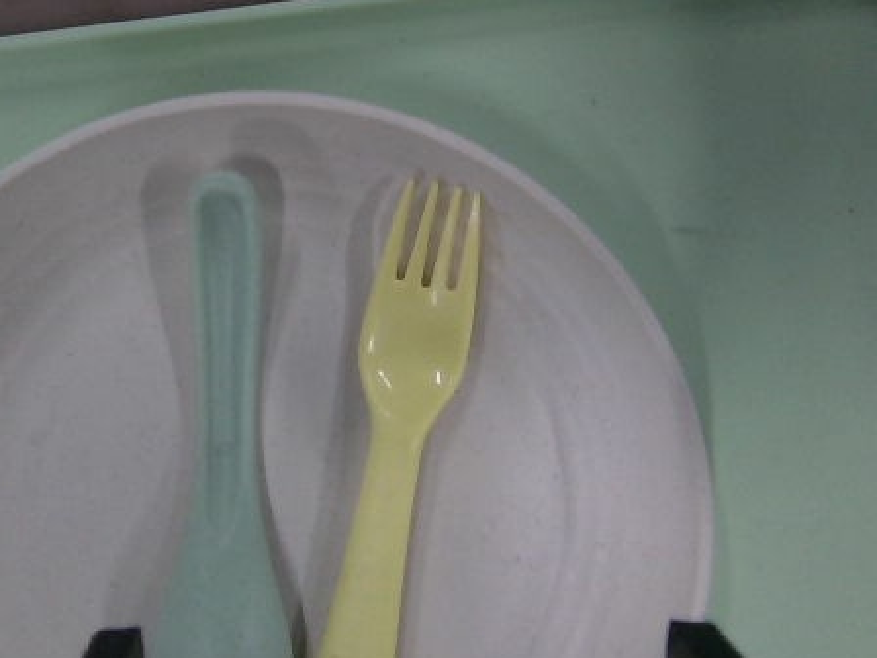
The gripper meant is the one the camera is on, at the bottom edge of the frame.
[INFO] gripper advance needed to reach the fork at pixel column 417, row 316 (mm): 58
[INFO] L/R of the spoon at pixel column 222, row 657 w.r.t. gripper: left
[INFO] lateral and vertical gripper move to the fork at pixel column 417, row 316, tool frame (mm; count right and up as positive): (8, 54)
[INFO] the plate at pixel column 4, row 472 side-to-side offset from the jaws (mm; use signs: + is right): -91
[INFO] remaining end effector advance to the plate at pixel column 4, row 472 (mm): 60
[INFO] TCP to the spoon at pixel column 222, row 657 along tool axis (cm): 5.9
